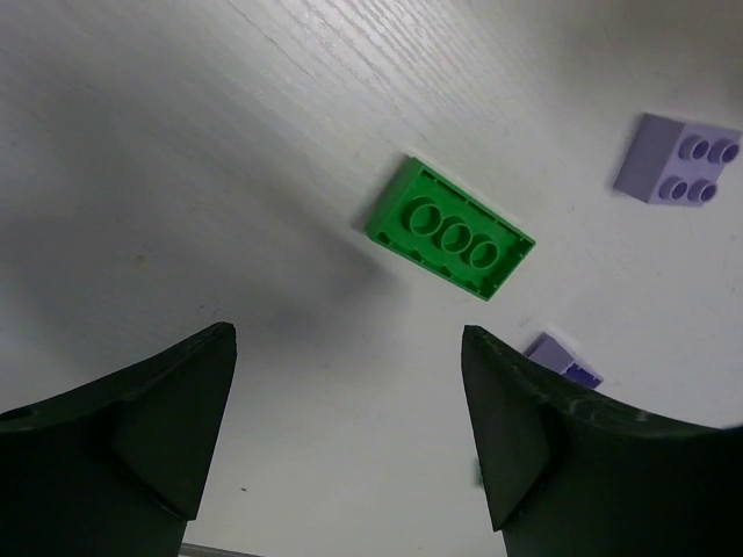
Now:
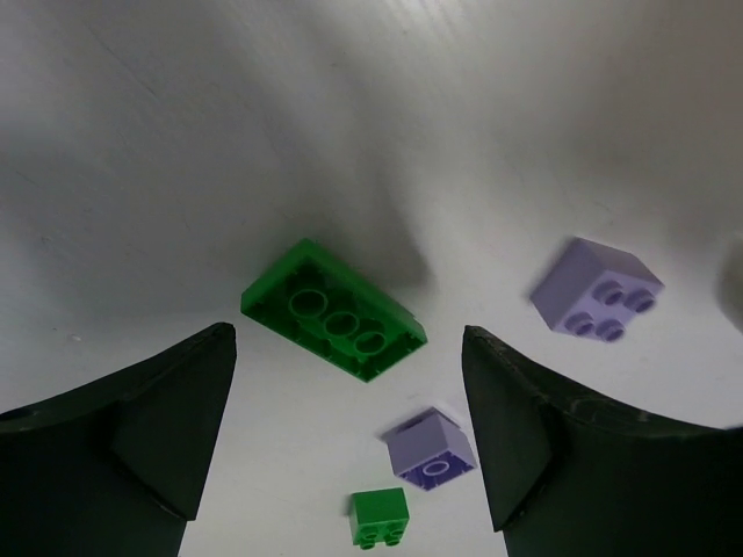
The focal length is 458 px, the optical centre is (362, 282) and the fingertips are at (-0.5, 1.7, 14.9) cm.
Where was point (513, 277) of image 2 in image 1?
[596, 167]
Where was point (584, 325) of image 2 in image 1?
[677, 187]
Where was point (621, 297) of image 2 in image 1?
[707, 149]
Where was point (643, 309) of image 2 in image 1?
[729, 158]
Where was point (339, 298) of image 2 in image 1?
[452, 209]
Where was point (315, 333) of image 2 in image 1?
[434, 257]
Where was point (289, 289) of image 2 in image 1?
[408, 207]
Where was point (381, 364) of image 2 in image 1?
[497, 278]
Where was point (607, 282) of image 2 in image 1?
[690, 137]
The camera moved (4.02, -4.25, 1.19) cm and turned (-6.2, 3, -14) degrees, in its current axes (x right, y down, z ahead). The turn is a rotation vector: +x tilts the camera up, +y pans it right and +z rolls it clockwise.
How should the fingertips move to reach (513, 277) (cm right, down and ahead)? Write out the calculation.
Match in image 1: (596, 167)
Lens distortion: small
Without the rotation = (596, 167) rotated by (6.2, -3, 14) degrees = (599, 175)
Shift in y = 175 - 277 = -102 px
Pixels from centre = 175 - 282 = -107 px
Depth = (focal length · move down - pixels from centre · move ahead) / shift = (458 · (-4.25) - (-107) · 1.19) / (-102) = (-1946.5 - (-127.33)) / (-102) = -1819.17 / (-102) = 17.8 cm
Right of the camera = (x - centre x) · depth / focal length = (513 - 362) · 17.8 / 458 = 5.9 cm
Down from the camera = (y - centre y) · depth / focal length = (277 - 282) · 17.8 / 458 = -0.2 cm
From the fingertips = (right, down, depth) - fingertips = (5.9, -0.2, 17.8) - (-0.5, 1.7, 14.9) = (6.4, -1.9, 2.9) cm
If I closed now, would that point be between the fingertips? no
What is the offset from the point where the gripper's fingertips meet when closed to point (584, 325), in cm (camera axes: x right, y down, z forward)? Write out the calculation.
Match in image 1: (677, 187)
Lens distortion: small
Without the rotation = (677, 187) rotated by (6.2, -3, 14) degrees = (668, 215)
Shift in y = 215 - 325 = -110 px
Pixels from centre = 215 - 282 = -67 px
Depth = (focal length · move down - pixels from centre · move ahead) / shift = (458 · (-4.25) - (-67) · 1.19) / (-110) = (-1946.5 - (-79.73)) / (-110) = -1866.77 / (-110) = 17.0 cm
Right of the camera = (x - centre x) · depth / focal length = (584 - 362) · 17.0 / 458 = 8.2 cm
Down from the camera = (y - centre y) · depth / focal length = (325 - 282) · 17.0 / 458 = 1.6 cm
From the fingertips = (right, down, depth) - fingertips = (8.2, 1.6, 17.0) - (-0.5, 1.7, 14.9) = (8.7, -0.1, 2.1) cm
If I closed now, would that point be between the fingertips? no
